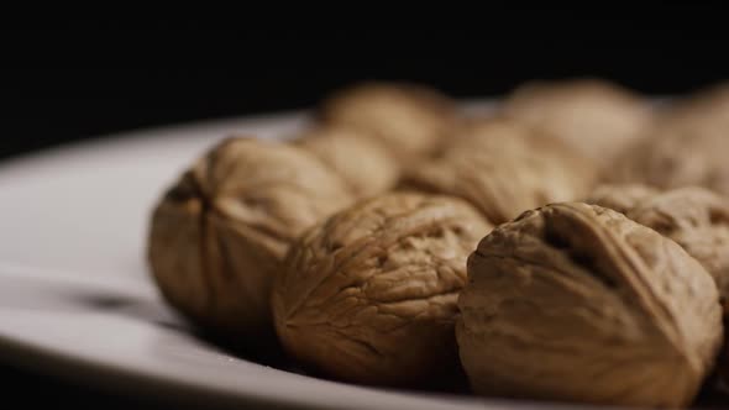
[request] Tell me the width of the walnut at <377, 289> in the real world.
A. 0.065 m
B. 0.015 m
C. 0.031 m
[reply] C.
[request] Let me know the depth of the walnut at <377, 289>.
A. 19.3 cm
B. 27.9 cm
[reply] B.
